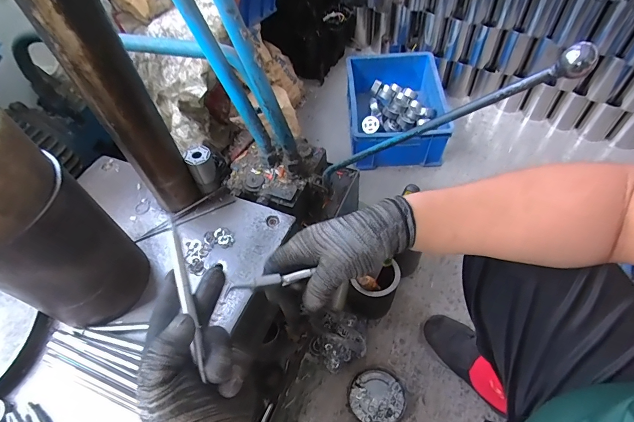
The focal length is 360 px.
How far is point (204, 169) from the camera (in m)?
0.521
